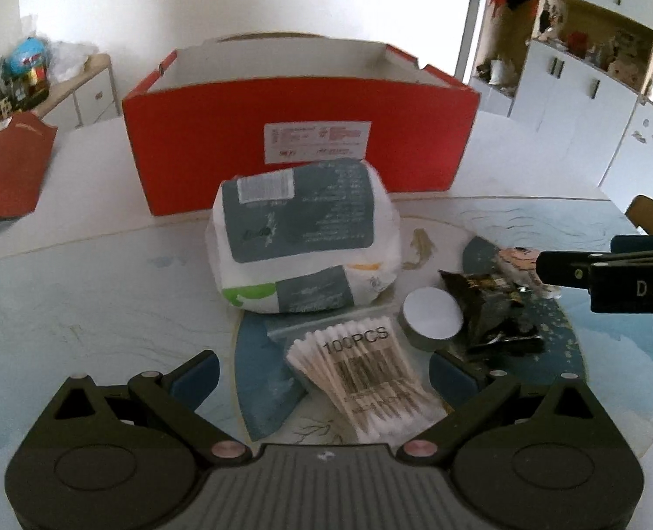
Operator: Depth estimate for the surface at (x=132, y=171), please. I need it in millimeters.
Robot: 305 millimetres
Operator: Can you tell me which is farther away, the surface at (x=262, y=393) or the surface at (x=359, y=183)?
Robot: The surface at (x=359, y=183)
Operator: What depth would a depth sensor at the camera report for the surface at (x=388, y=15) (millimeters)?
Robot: 892 millimetres
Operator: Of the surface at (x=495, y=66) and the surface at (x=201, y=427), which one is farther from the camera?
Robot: The surface at (x=495, y=66)
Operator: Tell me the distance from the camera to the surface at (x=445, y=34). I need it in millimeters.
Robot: 967 millimetres
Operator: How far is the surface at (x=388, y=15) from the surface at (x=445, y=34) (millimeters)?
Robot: 250 millimetres
